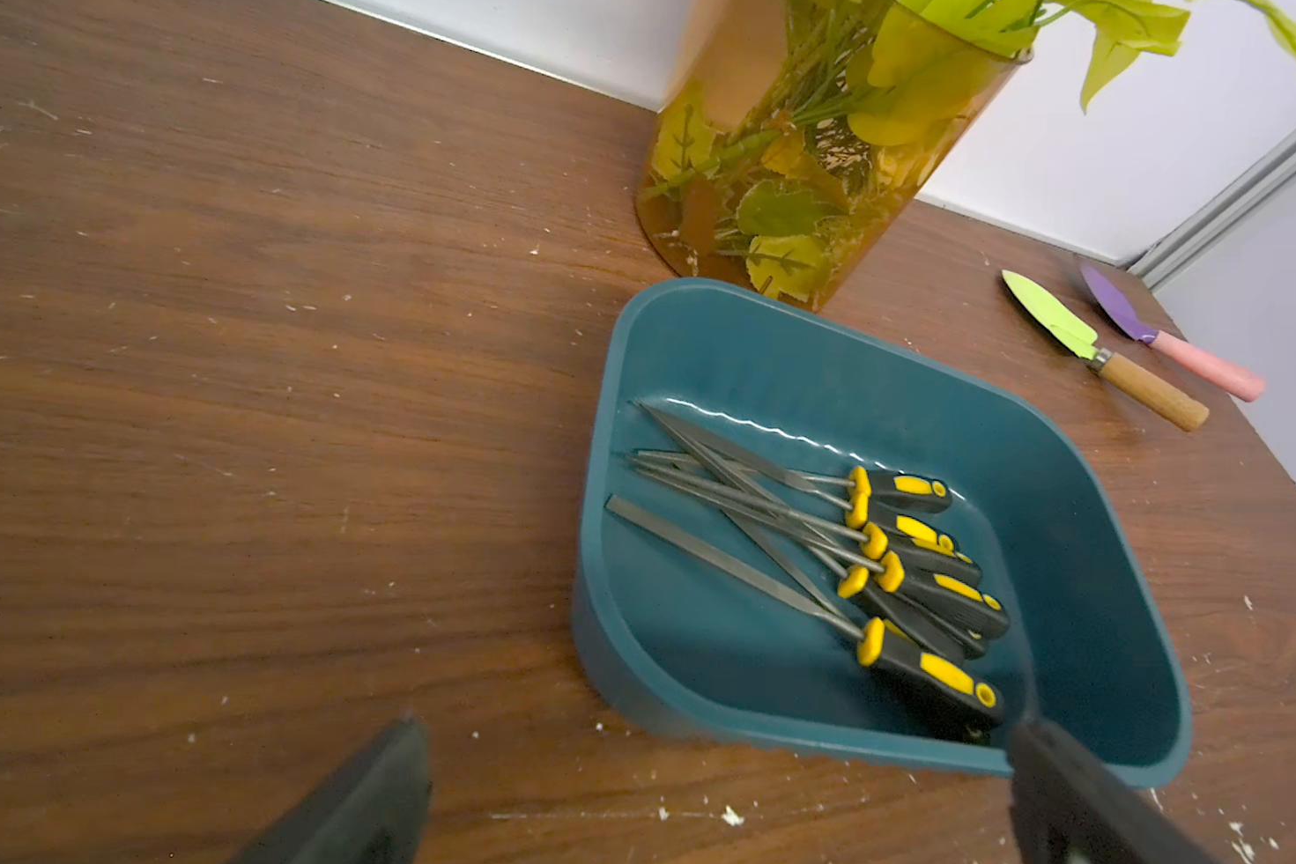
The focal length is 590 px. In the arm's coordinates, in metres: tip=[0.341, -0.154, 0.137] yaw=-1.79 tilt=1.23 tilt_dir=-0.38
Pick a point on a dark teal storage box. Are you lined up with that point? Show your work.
Dark teal storage box: pixel (700, 656)
Where the gripper would land if lowered vertically: (545, 835)
Error right in the picture ≈ 0.049 m
Error up in the picture ≈ 0.056 m
Picture right, in the arm's axes = (cos(yaw), sin(yaw)) = (cos(-1.79), sin(-1.79)) = (-0.217, -0.976)
Picture up, in the arm's axes = (-sin(yaw), cos(yaw)) = (0.976, -0.217)
Move = error right · picture right + error up · picture up = 0.049 · (-0.217, -0.976) + 0.056 · (0.976, -0.217) = (0.044, -0.060) m
Target = tip + move = (0.341, -0.154) + (0.044, -0.060) = (0.385, -0.214) m
Length of the move = √(0.044² + (-0.060)²) = 0.074 m
Lined up (within 0.02 m)? 0.074 ≥ 0.02, so no
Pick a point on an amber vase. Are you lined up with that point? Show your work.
Amber vase: pixel (824, 95)
Where the gripper would land if lowered vertically: (545, 835)
Error right in the picture ≈ 0.056 m
Error up in the picture ≈ 0.257 m
Picture right, in the arm's axes = (cos(yaw), sin(yaw)) = (cos(-1.79), sin(-1.79)) = (-0.217, -0.976)
Picture up, in the arm's axes = (-sin(yaw), cos(yaw)) = (0.976, -0.217)
Move = error right · picture right + error up · picture up = 0.056 · (-0.217, -0.976) + 0.257 · (0.976, -0.217) = (0.239, -0.110) m
Target = tip + move = (0.341, -0.154) + (0.239, -0.110) = (0.580, -0.264) m
Length of the move = √(0.239² + (-0.110)²) = 0.263 m
Lined up (within 0.02 m)? 0.263 ≥ 0.02, so no
